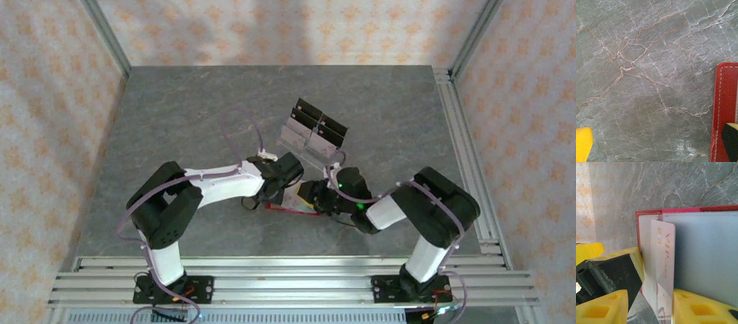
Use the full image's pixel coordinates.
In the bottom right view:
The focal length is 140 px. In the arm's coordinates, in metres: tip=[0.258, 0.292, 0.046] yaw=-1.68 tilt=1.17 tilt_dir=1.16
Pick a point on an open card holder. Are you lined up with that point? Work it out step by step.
Open card holder: at (712, 265)
Where the gripper would land if it went straight down: (666, 291)
Gap right in the picture ~ 0.025 m
Gap up in the picture ~ 0.025 m
Picture right, in the arm's axes = (cos(yaw), sin(yaw)) = (cos(-1.68), sin(-1.68)) = (-0.109, -0.994)
Picture up, in the arm's axes = (-sin(yaw), cos(yaw)) = (0.994, -0.109)
Move = gap right * picture right + gap up * picture up = 0.025 * (-0.109, -0.994) + 0.025 * (0.994, -0.109) = (0.022, -0.028) m
Goal = tip + move = (0.258, 0.292) + (0.022, -0.028) = (0.280, 0.264) m
Distance to move = sqrt(0.022**2 + (-0.028)**2) = 0.036 m
Lined up (within 0.02 m)? 0.036 >= 0.02, so no
